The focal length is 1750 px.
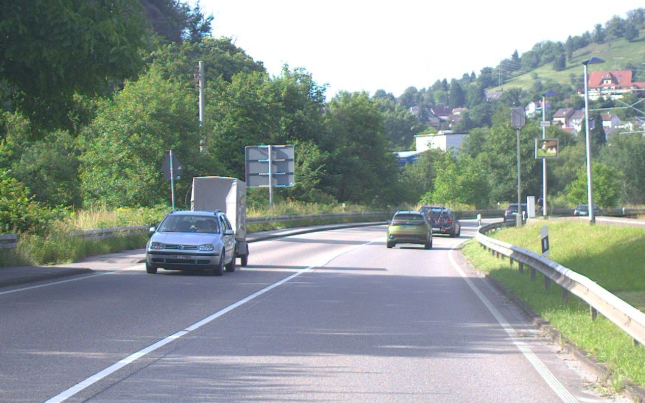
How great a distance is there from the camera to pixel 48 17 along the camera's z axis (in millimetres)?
30361

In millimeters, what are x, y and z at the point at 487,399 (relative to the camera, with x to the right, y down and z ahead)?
(1394, 1658, 14745)

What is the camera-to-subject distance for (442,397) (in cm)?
1474

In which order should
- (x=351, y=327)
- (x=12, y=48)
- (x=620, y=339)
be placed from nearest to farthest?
(x=620, y=339) < (x=351, y=327) < (x=12, y=48)

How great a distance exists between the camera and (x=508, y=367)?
1766cm

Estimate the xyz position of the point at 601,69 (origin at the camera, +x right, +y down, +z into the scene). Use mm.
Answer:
(7605, -3588, 47927)

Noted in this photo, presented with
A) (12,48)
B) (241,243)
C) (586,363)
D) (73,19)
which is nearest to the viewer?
(586,363)

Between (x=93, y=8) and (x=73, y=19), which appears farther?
(x=93, y=8)

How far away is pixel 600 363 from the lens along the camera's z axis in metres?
17.5

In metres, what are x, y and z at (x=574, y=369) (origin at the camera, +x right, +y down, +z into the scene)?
(2.55, 1.69, 17.69)

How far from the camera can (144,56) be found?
33.7 m

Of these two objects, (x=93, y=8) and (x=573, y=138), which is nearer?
(x=93, y=8)

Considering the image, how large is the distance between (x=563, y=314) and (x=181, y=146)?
51.1m

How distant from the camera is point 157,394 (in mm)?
14605

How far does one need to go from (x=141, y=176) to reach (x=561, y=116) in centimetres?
2036

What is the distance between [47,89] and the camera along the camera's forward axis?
35899 millimetres

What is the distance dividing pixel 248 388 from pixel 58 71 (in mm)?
19434

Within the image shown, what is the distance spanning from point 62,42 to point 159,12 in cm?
646

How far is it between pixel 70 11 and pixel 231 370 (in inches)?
591

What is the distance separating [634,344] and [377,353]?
279 centimetres

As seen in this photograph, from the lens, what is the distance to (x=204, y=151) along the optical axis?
247 ft

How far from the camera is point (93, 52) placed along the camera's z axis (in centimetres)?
3108

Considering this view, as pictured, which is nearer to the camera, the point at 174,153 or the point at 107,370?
the point at 107,370
